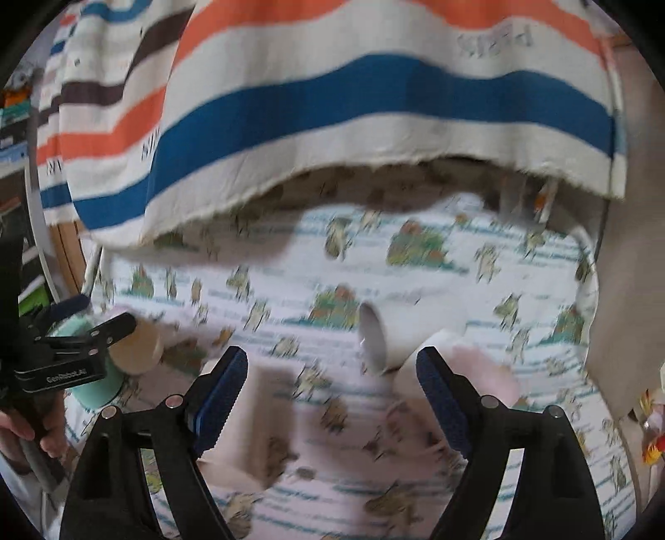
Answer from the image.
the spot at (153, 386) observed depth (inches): 9
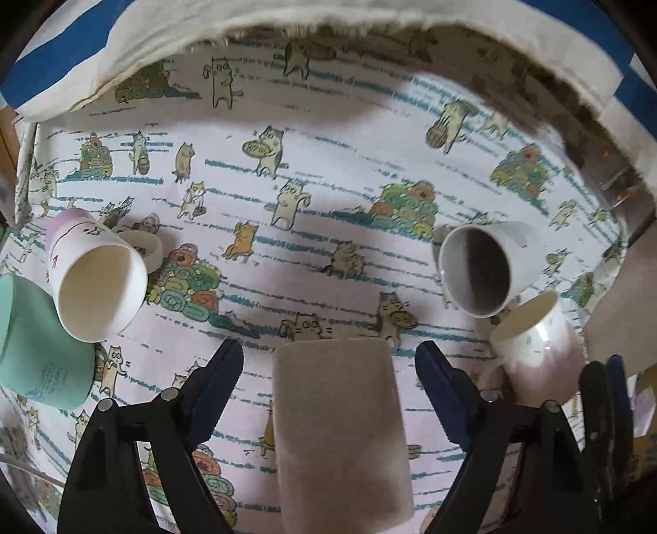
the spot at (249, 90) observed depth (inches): 6
